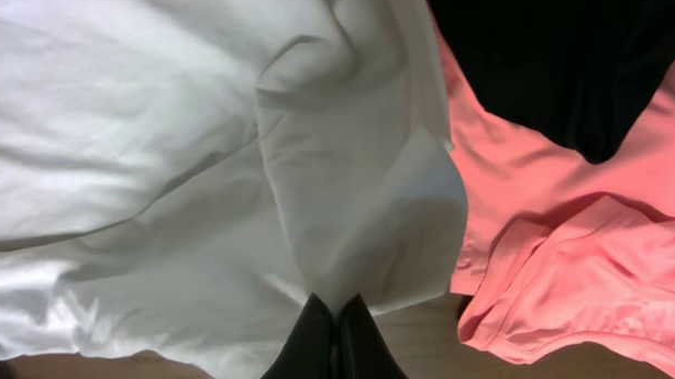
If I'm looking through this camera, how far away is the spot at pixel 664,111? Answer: 0.196 m
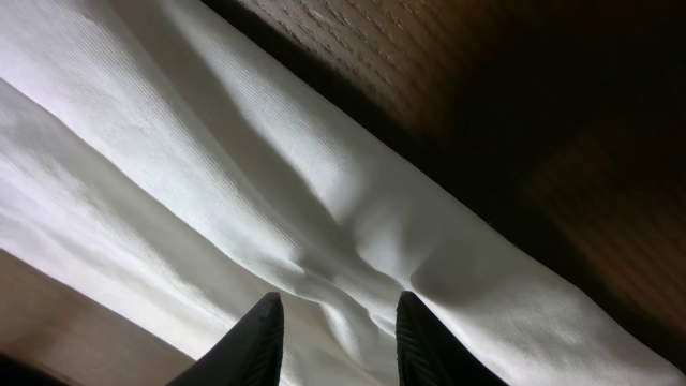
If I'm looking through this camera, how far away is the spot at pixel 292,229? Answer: 0.104 m
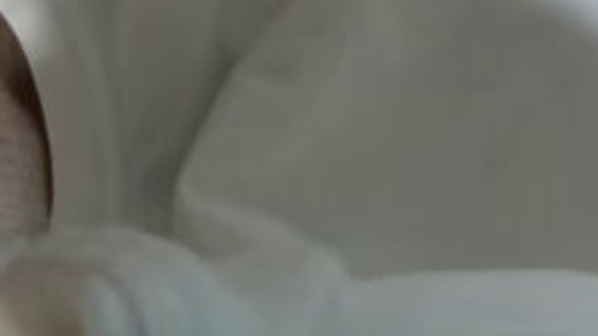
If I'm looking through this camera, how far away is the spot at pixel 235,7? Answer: 0.207 m
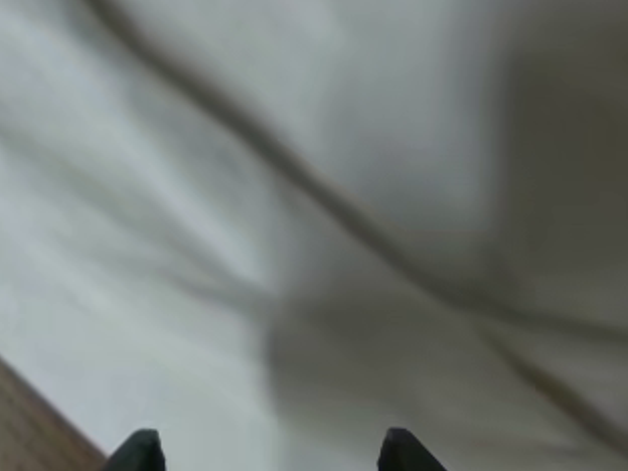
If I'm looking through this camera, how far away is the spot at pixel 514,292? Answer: 0.186 m
